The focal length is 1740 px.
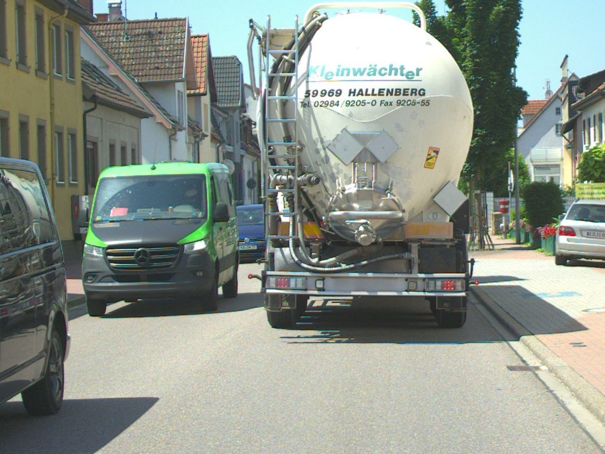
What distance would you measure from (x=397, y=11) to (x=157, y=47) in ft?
170

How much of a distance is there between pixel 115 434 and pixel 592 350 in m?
7.31

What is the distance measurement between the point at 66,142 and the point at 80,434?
33186 mm

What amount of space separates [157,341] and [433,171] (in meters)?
4.02

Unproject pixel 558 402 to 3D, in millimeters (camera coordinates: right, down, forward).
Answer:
(2033, 1381, 13747)

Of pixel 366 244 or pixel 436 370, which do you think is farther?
pixel 366 244

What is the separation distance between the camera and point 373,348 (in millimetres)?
19193

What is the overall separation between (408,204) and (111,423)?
733 centimetres

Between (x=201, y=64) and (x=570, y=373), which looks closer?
(x=570, y=373)

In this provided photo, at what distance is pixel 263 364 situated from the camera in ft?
56.7

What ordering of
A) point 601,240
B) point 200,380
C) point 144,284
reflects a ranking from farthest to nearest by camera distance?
1. point 601,240
2. point 144,284
3. point 200,380

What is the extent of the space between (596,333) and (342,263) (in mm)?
3079

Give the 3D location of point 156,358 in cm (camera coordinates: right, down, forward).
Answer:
(-153, 137, 1841)

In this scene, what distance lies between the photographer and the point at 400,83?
19154 mm

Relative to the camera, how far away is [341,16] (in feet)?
65.5

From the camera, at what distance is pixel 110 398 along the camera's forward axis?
14472 mm

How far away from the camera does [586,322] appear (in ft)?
72.2

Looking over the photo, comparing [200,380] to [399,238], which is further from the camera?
[399,238]

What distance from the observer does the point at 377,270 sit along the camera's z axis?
63.2ft

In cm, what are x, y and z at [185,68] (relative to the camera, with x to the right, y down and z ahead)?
(-469, -634, 7053)

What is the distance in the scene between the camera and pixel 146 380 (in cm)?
1585

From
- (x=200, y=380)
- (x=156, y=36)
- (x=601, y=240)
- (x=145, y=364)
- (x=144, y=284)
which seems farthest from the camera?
(x=156, y=36)

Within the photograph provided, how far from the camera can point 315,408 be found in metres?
13.4
